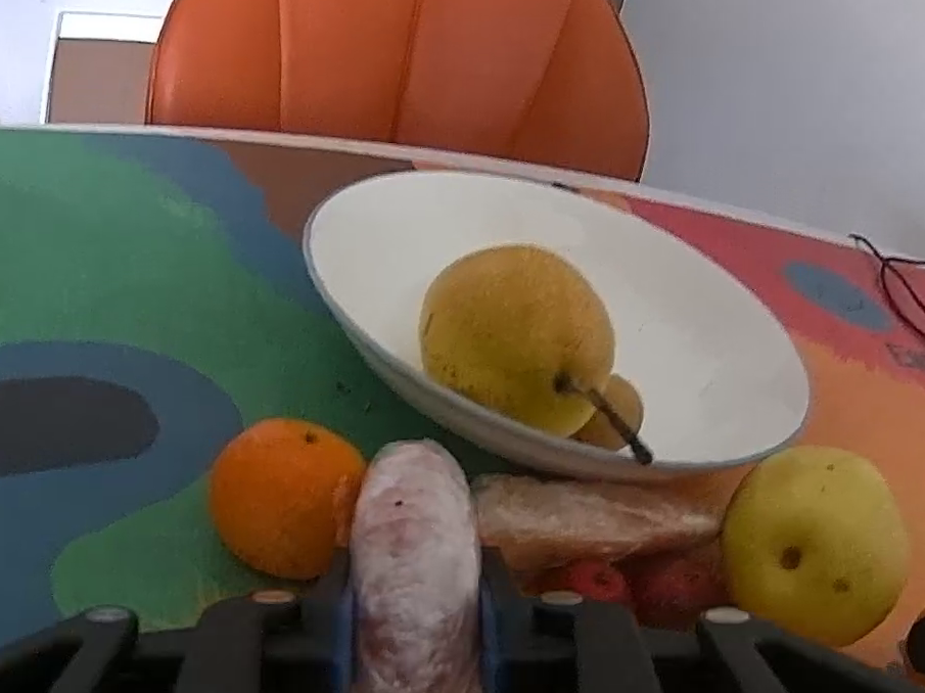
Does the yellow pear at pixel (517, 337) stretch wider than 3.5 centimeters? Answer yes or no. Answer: Yes.
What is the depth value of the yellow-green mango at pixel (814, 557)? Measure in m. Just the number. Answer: 0.174
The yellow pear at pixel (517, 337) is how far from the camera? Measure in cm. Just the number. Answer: 20.7
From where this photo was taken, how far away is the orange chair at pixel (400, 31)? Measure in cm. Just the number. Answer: 68.4
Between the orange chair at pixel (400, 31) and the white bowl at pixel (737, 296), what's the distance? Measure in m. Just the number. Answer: 0.499
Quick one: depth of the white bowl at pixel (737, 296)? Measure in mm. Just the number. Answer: 324
